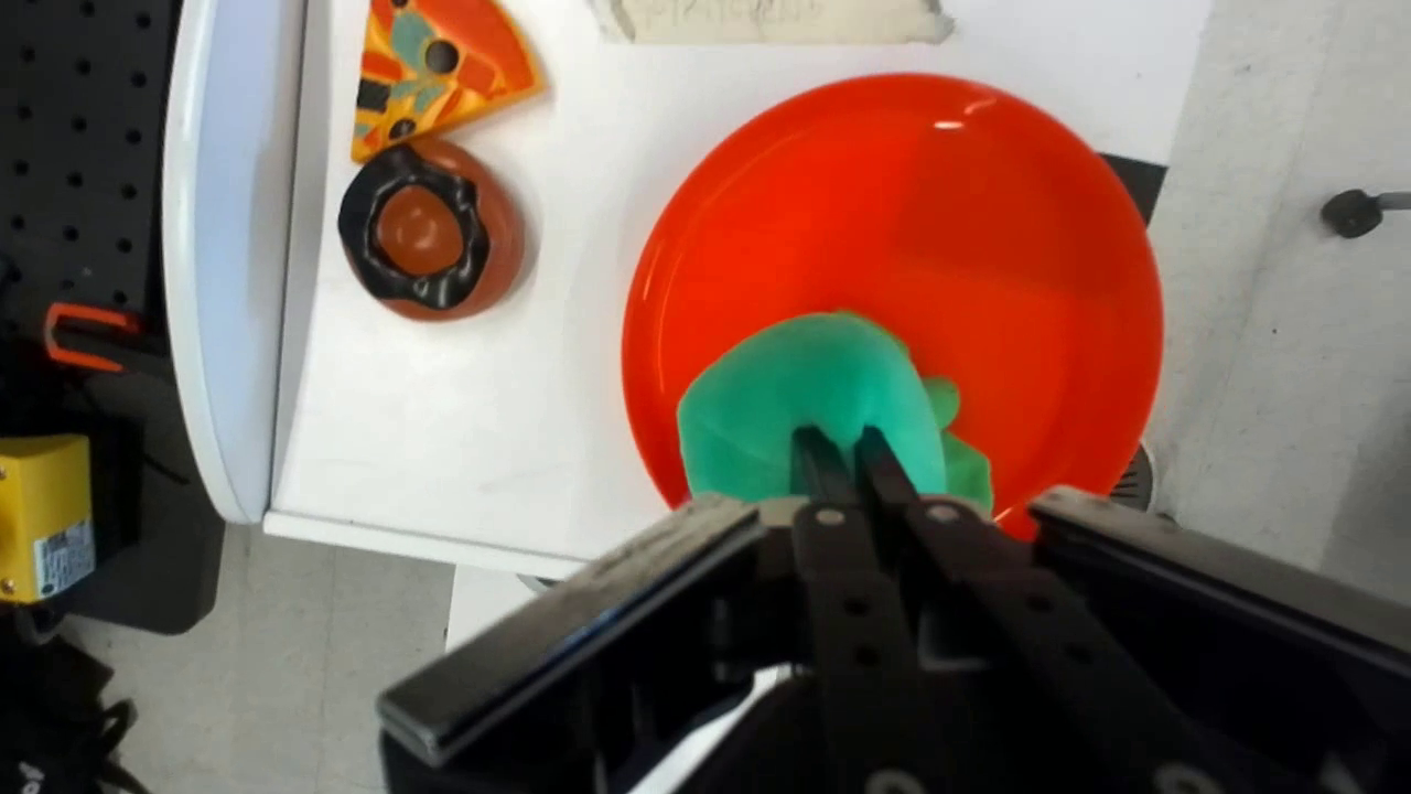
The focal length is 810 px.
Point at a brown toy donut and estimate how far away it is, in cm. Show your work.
Pixel: (428, 218)
Opposite edges: (373, 157), (485, 307)
Apparent size = √((485 - 373)² + (307 - 157)²) = 187 px
Real size ≈ 5.8 cm
Depth = focal length · real size / apparent size = 810 · 5.8 / 187 = 25.1 cm
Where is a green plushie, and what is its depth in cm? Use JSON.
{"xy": [820, 373], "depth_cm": 16.7}
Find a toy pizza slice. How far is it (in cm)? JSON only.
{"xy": [448, 62], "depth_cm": 25.7}
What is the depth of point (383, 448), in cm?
30.2
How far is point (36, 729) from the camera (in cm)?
118.3
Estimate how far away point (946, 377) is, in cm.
28.7
